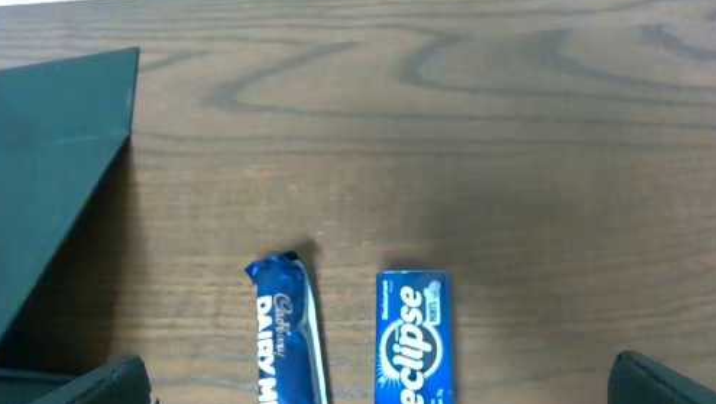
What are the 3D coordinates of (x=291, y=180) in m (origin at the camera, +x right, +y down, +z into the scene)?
(-0.043, -0.014, 0.307)

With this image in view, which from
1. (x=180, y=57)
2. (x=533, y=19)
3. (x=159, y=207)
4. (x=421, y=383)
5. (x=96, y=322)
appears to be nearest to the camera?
(x=421, y=383)

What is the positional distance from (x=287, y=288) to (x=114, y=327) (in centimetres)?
11.5

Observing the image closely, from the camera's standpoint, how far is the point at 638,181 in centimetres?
27.7

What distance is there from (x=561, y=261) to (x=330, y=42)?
0.220 meters

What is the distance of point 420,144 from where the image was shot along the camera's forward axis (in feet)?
1.002

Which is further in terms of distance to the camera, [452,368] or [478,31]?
[478,31]

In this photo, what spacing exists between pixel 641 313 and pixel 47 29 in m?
0.474

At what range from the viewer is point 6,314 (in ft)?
0.698

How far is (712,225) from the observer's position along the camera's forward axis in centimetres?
26.2

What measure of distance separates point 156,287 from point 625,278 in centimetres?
27.5

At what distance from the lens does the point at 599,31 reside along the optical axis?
32.3cm

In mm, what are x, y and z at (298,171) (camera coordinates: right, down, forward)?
(-38, -20, 308)

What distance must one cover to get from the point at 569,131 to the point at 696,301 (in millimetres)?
122

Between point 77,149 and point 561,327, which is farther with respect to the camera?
point 77,149

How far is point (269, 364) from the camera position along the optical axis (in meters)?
0.236

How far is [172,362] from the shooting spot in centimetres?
27.0

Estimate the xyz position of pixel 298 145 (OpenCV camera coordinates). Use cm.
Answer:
(-3.9, -3.7, 31.6)

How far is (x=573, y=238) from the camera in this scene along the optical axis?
0.269 metres

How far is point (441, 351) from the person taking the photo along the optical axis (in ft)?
0.759

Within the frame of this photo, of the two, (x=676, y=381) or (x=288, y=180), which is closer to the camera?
(x=676, y=381)

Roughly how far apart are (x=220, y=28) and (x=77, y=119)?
0.124m

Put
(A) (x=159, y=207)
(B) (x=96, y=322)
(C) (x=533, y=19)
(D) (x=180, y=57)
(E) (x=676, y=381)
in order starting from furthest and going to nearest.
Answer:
(D) (x=180, y=57) > (C) (x=533, y=19) > (A) (x=159, y=207) > (B) (x=96, y=322) > (E) (x=676, y=381)
